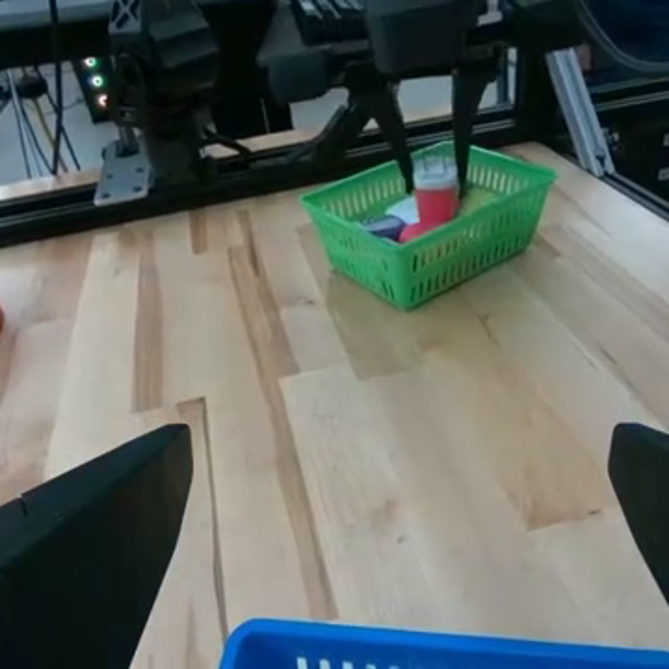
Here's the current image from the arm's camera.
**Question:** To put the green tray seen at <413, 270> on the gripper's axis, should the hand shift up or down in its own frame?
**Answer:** down

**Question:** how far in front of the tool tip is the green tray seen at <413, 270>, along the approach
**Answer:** about 27.9 cm

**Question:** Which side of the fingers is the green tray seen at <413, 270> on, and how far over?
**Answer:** 2.8 cm to the right

